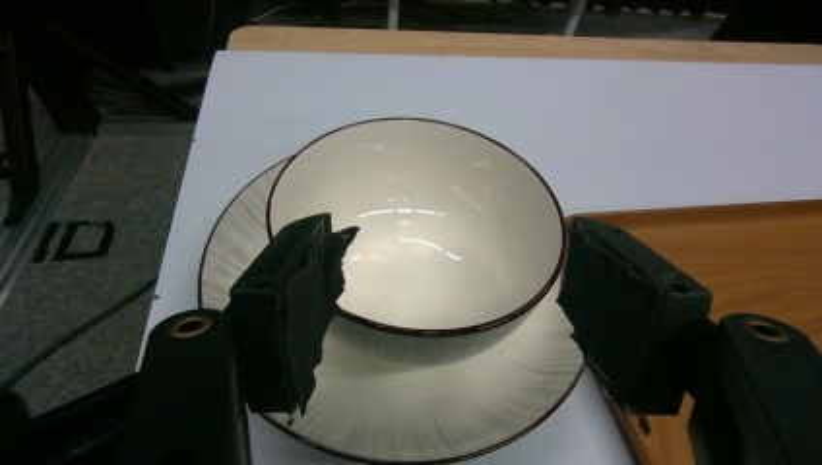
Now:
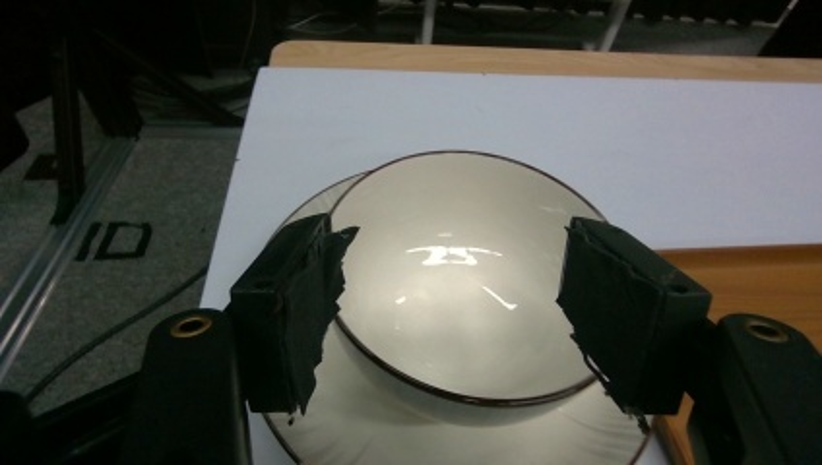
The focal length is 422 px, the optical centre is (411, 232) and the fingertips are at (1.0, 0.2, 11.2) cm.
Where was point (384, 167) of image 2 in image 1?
[329, 135]
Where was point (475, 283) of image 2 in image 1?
[425, 242]
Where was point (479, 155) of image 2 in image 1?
[428, 123]
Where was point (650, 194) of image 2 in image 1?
[594, 161]
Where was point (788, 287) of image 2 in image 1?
[719, 244]
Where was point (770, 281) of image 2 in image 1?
[703, 239]
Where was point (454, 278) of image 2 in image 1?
[405, 237]
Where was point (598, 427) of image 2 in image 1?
[539, 368]
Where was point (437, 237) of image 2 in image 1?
[386, 202]
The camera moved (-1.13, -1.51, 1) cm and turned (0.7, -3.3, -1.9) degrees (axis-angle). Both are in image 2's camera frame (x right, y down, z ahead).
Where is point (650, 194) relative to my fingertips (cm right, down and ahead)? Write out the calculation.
Same point in image 1: (594, 161)
Lens distortion: small
Without the rotation = (594, 161) rotated by (-0.7, 3.3, 1.9) degrees = (626, 171)
Disparity in x = 626 - 650 = -24 px
Pixels from centre = 626 - 411 = 215 px
Depth = (focal length · move right - pixels from centre · move ahead) / disparity = (422 · (-1.13) - 215 · 1) / (-24) = (-476.86 - 215) / (-24) = -691.86 / (-24) = 28.8 cm
Right of the camera = (x - centre x) · depth / focal length = (650 - 411) · 28.8 / 422 = 16.3 cm
Down from the camera = (y - centre y) · depth / focal length = (194 - 232) · 28.8 / 422 = -2.6 cm
From the fingertips = (right, down, depth) - fingertips = (16.3, -2.6, 28.8) - (1.0, 0.2, 11.2) = (15.3, -2.8, 17.6) cm
Would the fingertips close on that exact spot? no
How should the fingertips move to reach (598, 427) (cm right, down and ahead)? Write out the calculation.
Same point in image 1: (539, 368)
Lens distortion: small
Without the rotation = (539, 368) rotated by (-0.7, 3.3, 1.9) degrees = (562, 381)
Disparity in y = 381 - 427 = -46 px
Pixels from centre = 381 - 232 = 149 px
Depth = (focal length · move down - pixels from centre · move ahead) / disparity = (422 · (-1.51) - 149 · 1) / (-46) = (-637.22 - 149) / (-46) = -786.22 / (-46) = 17.1 cm
Right of the camera = (x - centre x) · depth / focal length = (598 - 411) · 17.1 / 422 = 7.6 cm
Down from the camera = (y - centre y) · depth / focal length = (427 - 232) · 17.1 / 422 = 7.9 cm
From the fingertips = (right, down, depth) - fingertips = (7.6, 7.9, 17.1) - (1.0, 0.2, 11.2) = (6.6, 7.7, 5.9) cm
Would the fingertips close on that exact spot? no
